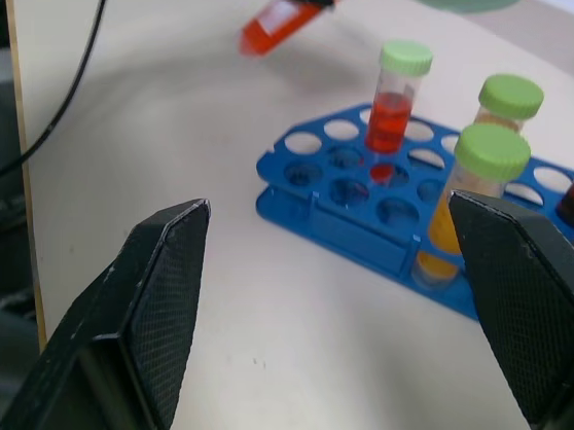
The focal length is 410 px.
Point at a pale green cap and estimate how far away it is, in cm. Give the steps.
Position in the image: (491, 151)
Endpoints: (460, 135), (524, 168)
Span in pixels = √((524 − 460)² + (168 − 135)²) = 72 px
Real span ≈ 3.2 cm
Depth = focal length × real span / span in pixels = 410 × 3.2 / 72 = 18.2 cm
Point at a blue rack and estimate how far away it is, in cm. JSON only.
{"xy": [322, 193], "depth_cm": 26.3}
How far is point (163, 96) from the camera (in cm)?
40.1
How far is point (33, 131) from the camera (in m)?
0.355
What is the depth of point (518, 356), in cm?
7.1
